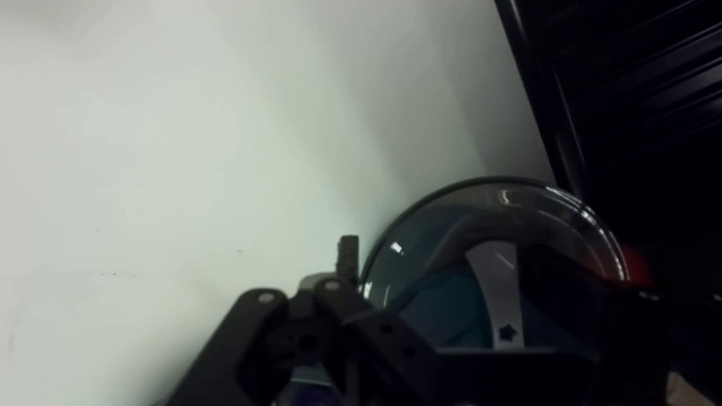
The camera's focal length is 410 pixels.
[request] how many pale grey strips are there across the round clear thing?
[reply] just one
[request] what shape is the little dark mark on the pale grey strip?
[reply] a star or flower shape
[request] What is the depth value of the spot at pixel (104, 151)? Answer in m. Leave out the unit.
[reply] 0.226
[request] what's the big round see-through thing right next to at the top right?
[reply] it's next to a black ridged thing that looks like a bin or crate.
